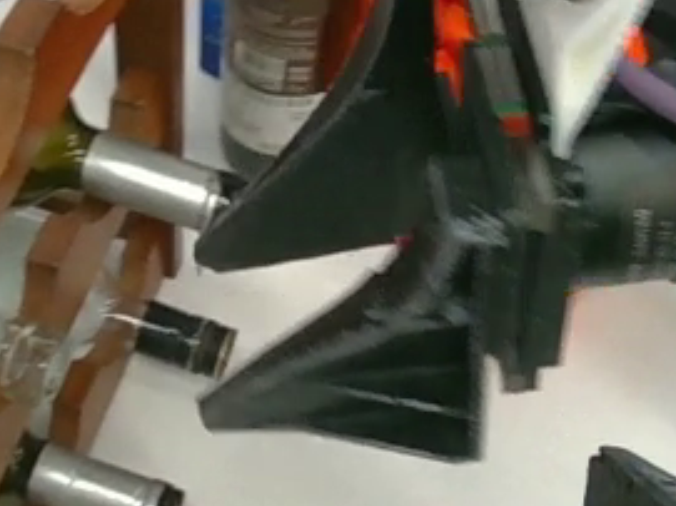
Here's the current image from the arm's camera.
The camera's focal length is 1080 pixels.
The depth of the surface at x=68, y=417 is fifty-one centimetres.
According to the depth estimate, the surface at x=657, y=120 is twenty-seven centimetres from the camera.
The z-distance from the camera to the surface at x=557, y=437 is fifty-seven centimetres.
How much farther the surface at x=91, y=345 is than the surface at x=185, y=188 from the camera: nine centimetres.
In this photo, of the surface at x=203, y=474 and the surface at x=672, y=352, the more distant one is the surface at x=672, y=352.
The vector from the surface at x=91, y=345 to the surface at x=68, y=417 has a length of five centimetres.
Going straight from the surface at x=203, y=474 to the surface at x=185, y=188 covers sixteen centimetres.
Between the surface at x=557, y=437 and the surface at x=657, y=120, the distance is thirty-three centimetres.
